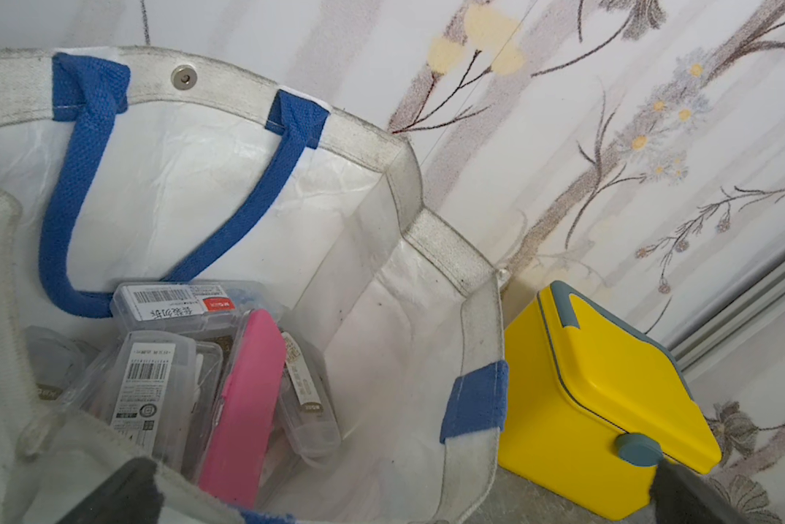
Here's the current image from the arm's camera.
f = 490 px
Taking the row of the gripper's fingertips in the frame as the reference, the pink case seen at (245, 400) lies above it.
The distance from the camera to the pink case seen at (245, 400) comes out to 31.6 cm.
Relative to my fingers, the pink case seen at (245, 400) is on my left.
